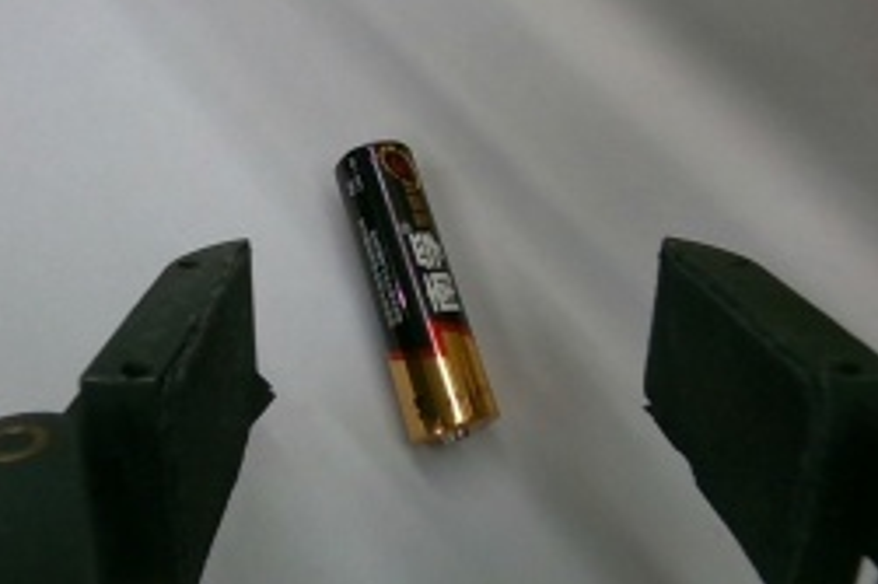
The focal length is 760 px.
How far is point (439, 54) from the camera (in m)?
0.148
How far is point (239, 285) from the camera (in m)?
0.091
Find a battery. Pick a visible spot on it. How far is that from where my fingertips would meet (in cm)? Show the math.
Where the fingertips would meet: at (450, 306), depth ≈ 11.2 cm
Battery: at (445, 396), depth ≈ 11.3 cm
Ahead = object depth − fingertip depth = 11.3 − 11.2 = 0.1 cm
Right of the fingertips ≈ -0.1 cm
Down from the fingertips ≈ 1.4 cm
Total distance = √(ahead² + right² + down²) = √(0.1² + (-0.1)² + 1.4²) = 1.4 cm
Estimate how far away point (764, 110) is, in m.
0.142
